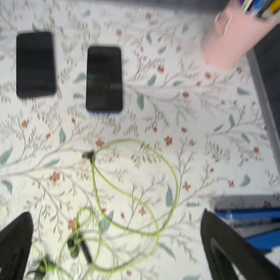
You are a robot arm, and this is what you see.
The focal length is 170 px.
Straight-line range from the fingertips to the wired earphones at column 77, row 245: two hundred four millimetres.
